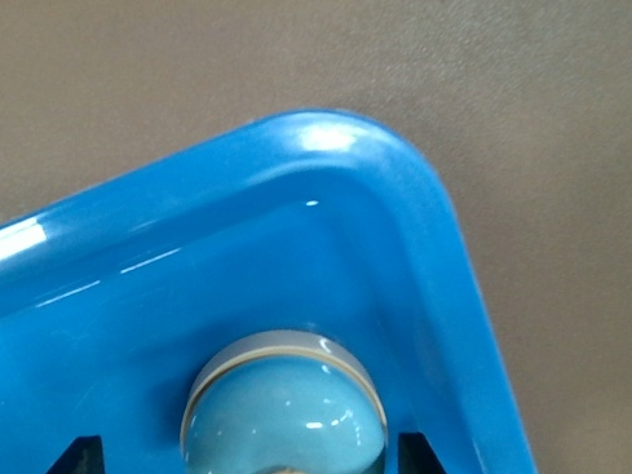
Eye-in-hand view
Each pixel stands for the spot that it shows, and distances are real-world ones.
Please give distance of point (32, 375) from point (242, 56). 118mm
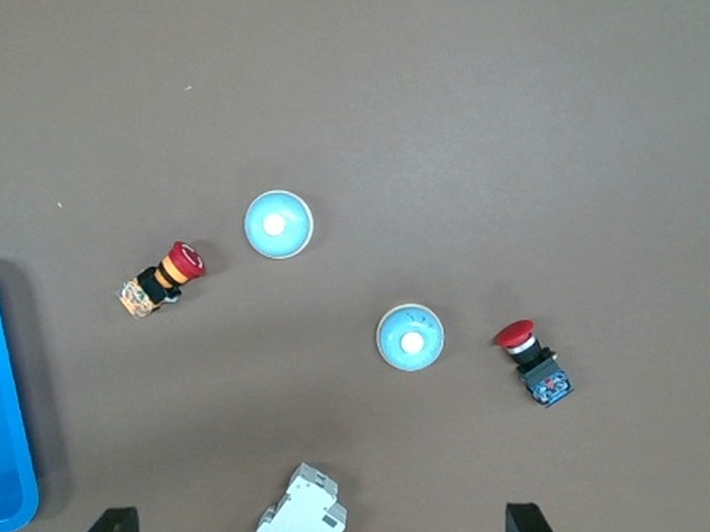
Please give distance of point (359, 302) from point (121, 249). 233mm
